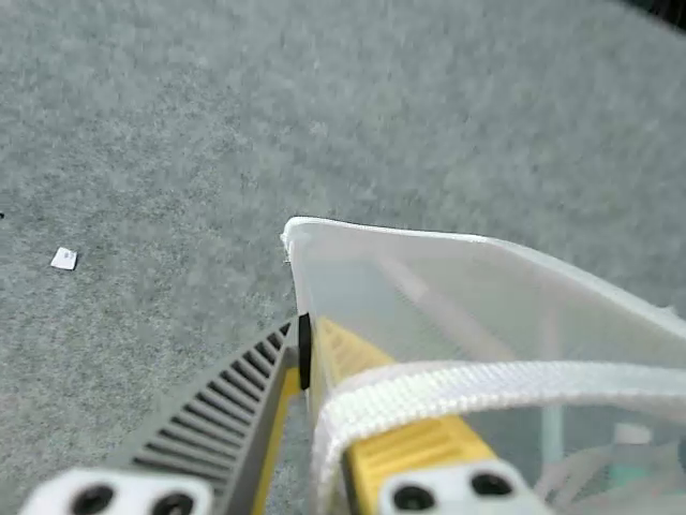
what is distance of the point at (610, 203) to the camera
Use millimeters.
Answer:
The distance between the lens and the point at (610, 203) is 345 mm.
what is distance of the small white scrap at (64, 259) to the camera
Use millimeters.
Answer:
The distance between the lens and the small white scrap at (64, 259) is 307 mm.
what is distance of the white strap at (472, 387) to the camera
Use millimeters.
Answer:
The distance between the lens and the white strap at (472, 387) is 99 mm.
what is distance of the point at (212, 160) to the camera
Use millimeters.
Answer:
The distance between the lens and the point at (212, 160) is 339 mm.
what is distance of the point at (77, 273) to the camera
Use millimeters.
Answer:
The distance between the lens and the point at (77, 273) is 305 mm.
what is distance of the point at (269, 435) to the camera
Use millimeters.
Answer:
The distance between the lens and the point at (269, 435) is 98 mm.
